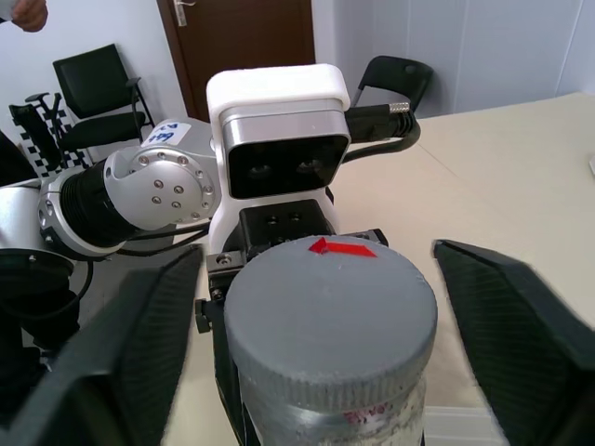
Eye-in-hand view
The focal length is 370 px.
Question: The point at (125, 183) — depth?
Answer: ~21.5 centimeters

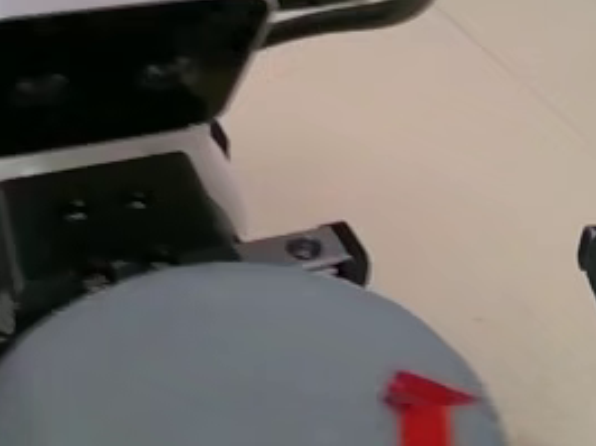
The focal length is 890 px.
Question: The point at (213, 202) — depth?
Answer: ~14.6 centimeters

